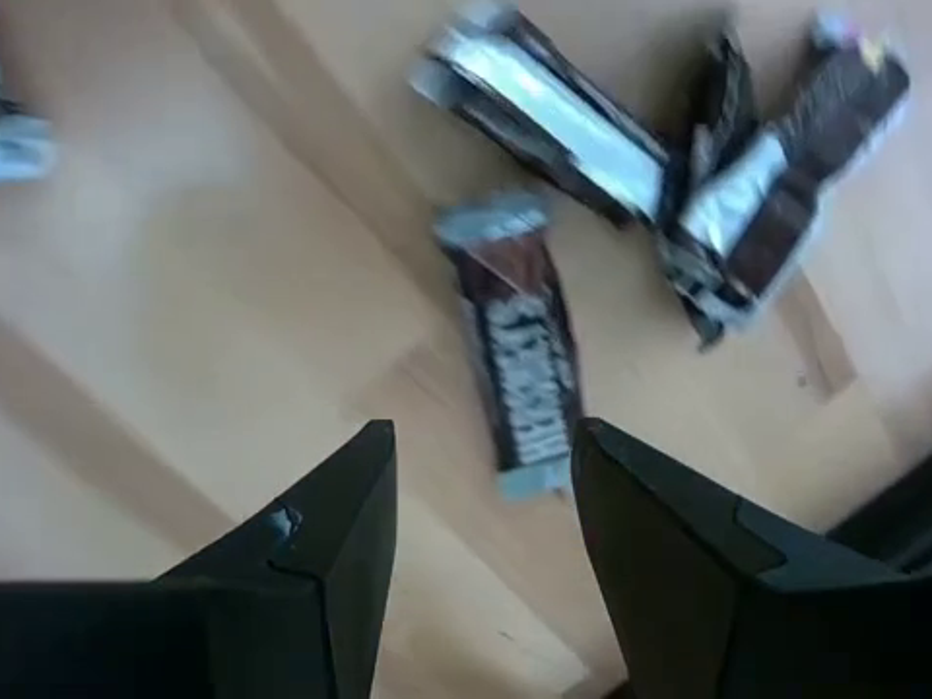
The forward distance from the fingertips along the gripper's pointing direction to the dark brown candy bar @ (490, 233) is 6.3 centimeters.
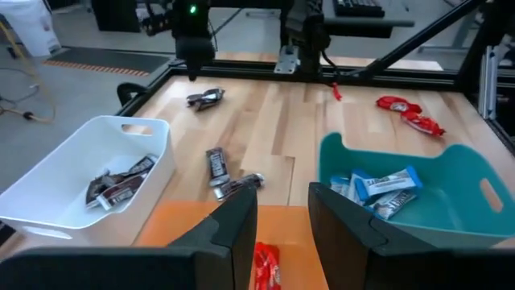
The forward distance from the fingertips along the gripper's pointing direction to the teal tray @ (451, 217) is 19.3 centimeters.
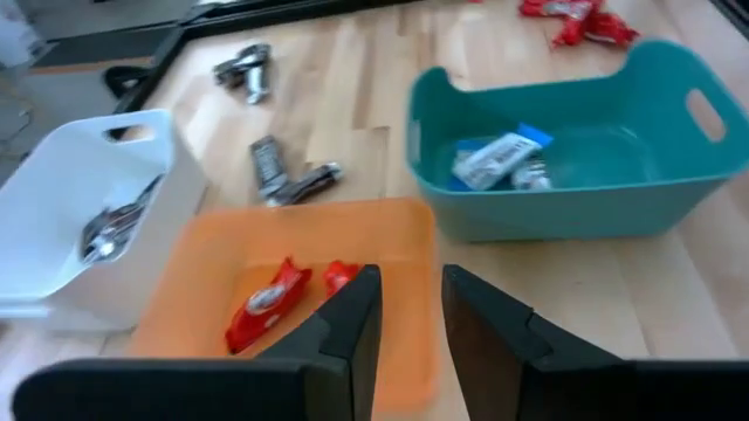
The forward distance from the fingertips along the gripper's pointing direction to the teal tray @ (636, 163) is 20.9 centimeters.
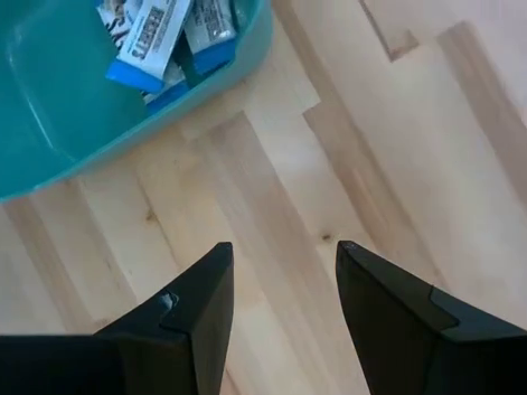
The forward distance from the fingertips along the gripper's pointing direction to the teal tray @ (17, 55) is 17.8 centimeters.
